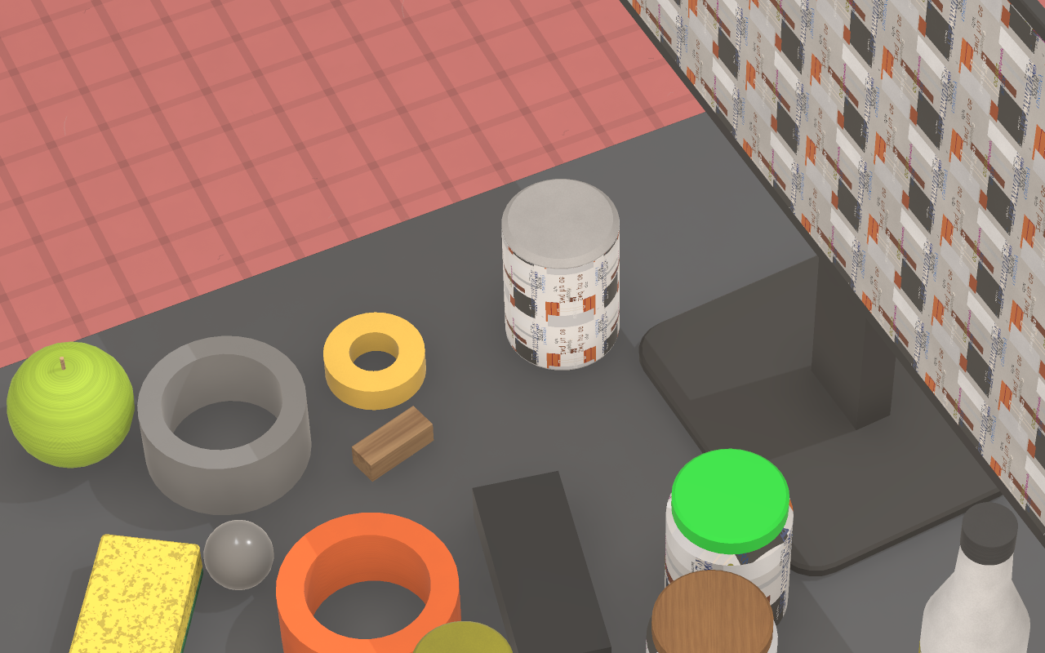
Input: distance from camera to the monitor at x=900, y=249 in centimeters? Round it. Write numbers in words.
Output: Two hundred two centimetres.
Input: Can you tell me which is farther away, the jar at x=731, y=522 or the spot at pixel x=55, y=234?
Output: The spot at pixel x=55, y=234.
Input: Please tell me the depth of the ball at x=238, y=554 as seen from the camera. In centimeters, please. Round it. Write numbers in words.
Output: Two hundred fourteen centimetres.
